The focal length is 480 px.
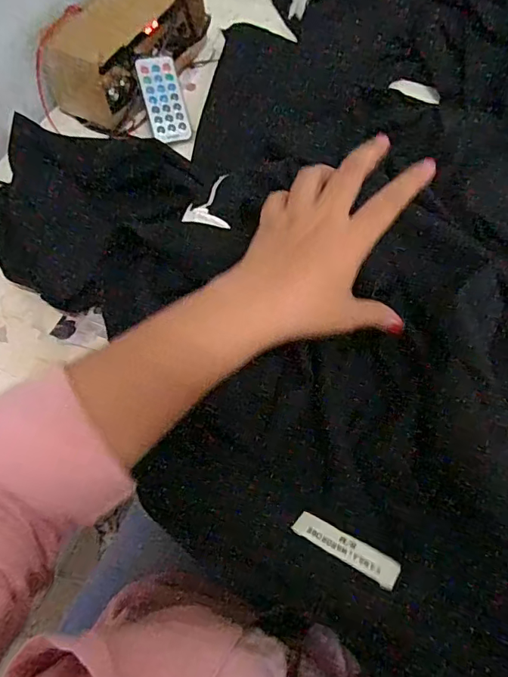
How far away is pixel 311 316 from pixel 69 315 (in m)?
0.23

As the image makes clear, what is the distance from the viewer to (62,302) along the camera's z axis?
0.42 meters

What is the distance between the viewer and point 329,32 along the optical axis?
55.4 cm

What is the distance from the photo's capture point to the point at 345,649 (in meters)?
0.32

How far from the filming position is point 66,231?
0.43 meters

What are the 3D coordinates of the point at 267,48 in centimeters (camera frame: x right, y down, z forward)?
(1.6, -33.1, 55.8)

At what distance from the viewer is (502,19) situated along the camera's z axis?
20.22 inches

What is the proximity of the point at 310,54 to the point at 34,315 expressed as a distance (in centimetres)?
41.0

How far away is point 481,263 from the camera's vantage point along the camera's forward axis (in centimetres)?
37.7

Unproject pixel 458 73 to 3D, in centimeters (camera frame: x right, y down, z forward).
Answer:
(22.0, -28.3, 51.1)

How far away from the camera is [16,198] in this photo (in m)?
0.44

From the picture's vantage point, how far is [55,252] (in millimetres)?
428

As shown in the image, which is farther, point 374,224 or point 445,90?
point 445,90

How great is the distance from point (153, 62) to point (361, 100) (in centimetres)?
21.8

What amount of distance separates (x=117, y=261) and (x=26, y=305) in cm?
8.8

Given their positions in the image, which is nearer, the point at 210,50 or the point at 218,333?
the point at 218,333

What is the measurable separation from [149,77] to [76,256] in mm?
208

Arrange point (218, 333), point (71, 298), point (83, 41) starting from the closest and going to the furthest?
1. point (218, 333)
2. point (71, 298)
3. point (83, 41)

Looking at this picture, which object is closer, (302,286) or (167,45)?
(302,286)

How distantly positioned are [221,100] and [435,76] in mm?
233

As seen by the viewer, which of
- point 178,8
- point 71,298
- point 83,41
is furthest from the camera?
point 178,8

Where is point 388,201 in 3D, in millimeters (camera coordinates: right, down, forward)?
(87, -88, 309)

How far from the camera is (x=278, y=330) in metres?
0.30
